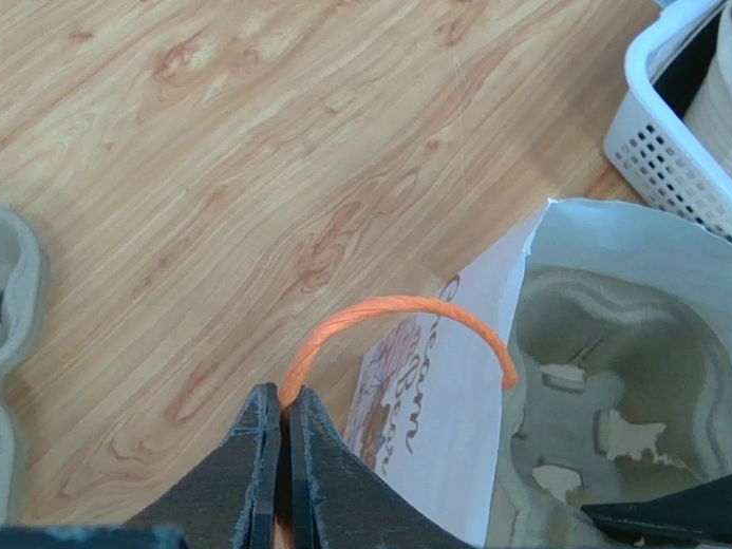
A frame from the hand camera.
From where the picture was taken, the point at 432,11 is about 23 in away.
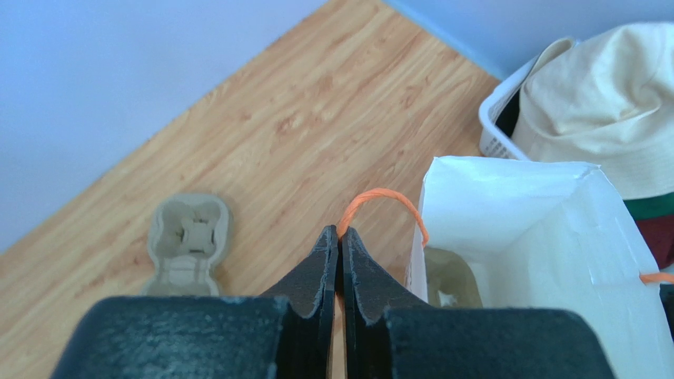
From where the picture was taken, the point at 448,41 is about 30 in away.
